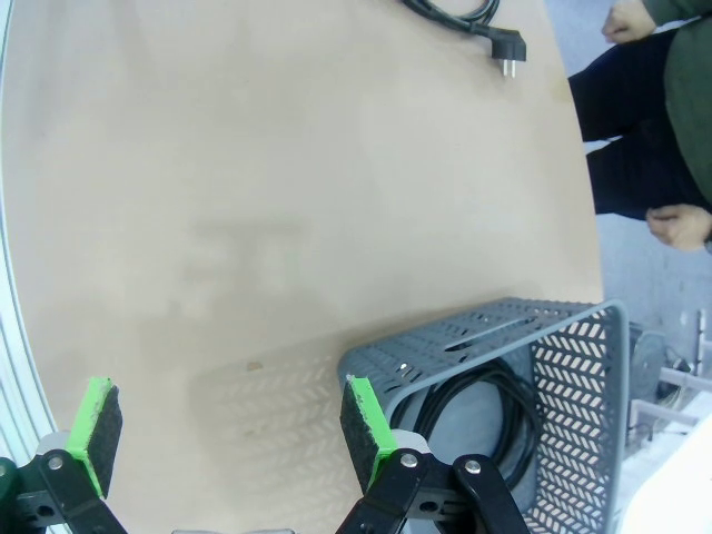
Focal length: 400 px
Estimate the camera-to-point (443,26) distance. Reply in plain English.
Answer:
Maybe 338 mm.
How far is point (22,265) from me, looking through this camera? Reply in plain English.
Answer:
Looks like 251 mm.
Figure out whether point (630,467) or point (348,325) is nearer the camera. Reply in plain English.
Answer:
Point (348,325) is closer.
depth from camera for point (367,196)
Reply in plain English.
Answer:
About 328 mm.
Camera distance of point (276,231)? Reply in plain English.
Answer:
Roughly 310 mm from the viewpoint.
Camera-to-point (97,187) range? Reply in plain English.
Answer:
Somewhere near 267 mm.
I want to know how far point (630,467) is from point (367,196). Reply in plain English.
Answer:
Roughly 1687 mm in a straight line.
